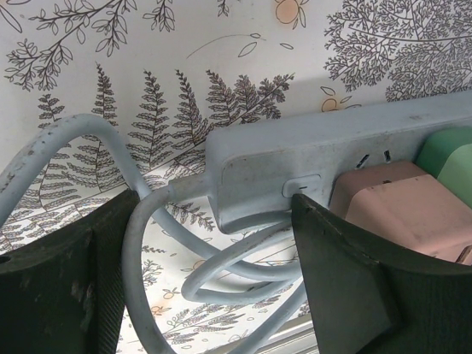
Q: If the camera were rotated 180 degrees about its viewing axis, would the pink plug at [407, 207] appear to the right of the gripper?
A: no
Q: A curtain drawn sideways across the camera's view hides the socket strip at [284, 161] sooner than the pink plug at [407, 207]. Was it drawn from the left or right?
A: left
